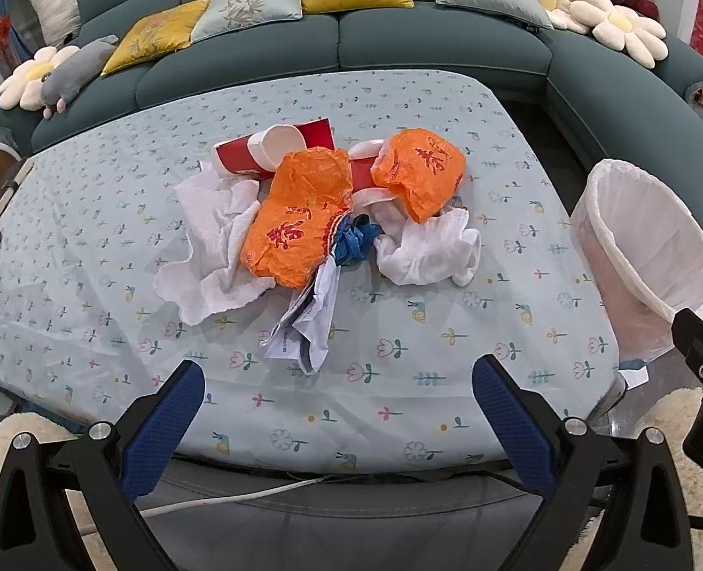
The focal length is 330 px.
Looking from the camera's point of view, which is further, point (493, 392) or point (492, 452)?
point (492, 452)

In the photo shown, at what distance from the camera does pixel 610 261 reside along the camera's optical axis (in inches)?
9.83

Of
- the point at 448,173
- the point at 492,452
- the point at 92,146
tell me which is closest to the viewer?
the point at 492,452

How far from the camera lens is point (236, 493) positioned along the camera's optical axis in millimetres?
200

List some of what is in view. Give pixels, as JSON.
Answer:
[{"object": "lined bin", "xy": [650, 258]}]

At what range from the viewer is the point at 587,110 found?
2.005 ft

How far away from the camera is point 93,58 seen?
0.792 meters

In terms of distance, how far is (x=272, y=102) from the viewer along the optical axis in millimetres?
462

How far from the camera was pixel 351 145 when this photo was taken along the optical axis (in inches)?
15.15

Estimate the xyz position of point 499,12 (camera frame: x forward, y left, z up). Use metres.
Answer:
(0.743, -0.526, 0.914)

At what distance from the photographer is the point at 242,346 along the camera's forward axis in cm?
26.2

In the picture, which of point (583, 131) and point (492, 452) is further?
point (583, 131)

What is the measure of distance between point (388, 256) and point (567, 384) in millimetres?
191

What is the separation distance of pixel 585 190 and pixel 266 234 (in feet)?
1.150

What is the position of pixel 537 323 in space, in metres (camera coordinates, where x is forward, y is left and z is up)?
(0.253, -0.161, -0.036)

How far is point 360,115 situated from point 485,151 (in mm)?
181

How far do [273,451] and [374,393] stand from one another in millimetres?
87

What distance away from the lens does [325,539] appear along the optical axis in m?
0.173
